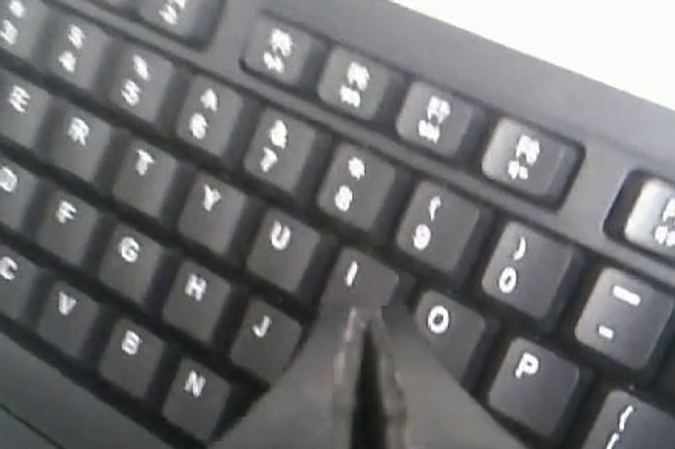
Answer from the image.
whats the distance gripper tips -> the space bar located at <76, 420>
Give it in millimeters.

95 mm

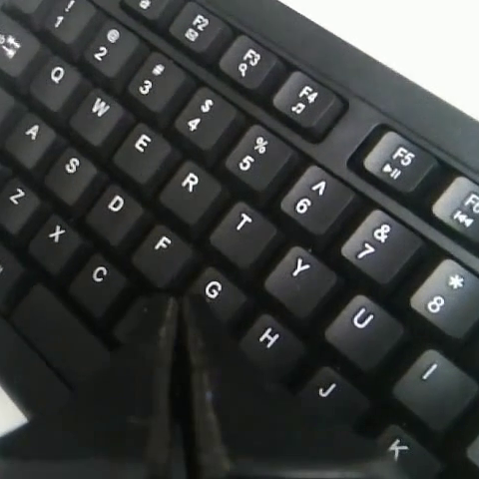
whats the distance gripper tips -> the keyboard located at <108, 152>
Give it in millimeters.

66 mm

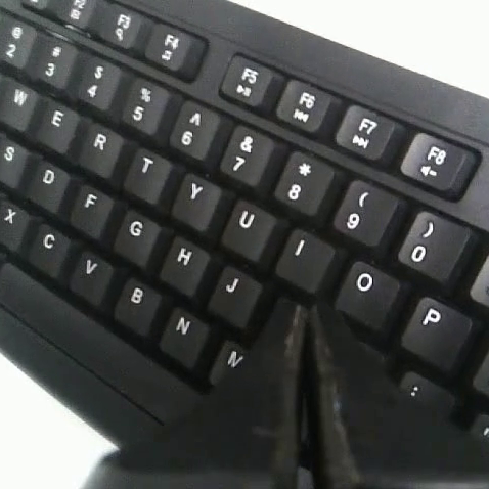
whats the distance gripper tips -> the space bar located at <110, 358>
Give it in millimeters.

77 mm

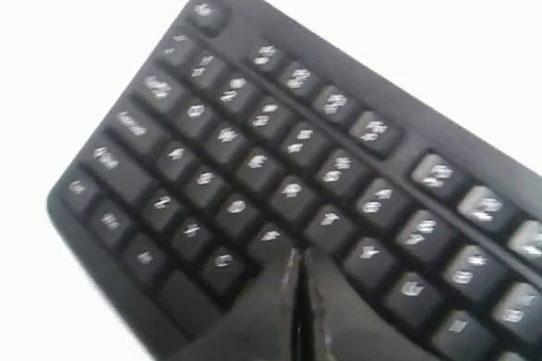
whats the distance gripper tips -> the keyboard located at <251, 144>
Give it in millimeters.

84 mm

